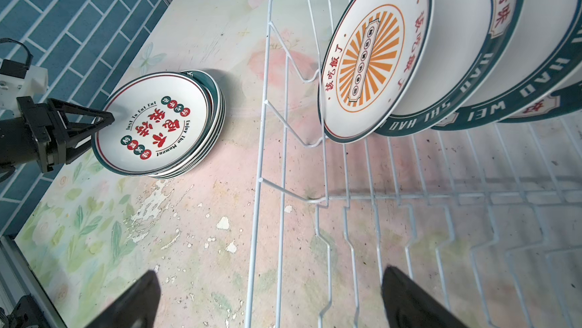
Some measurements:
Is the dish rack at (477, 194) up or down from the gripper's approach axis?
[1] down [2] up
[1] down
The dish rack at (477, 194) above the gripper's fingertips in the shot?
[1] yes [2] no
[1] yes
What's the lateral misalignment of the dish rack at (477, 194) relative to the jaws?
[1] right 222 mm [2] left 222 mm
[1] right 222 mm
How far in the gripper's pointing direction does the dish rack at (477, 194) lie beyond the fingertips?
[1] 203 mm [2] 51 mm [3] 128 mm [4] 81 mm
[3] 128 mm
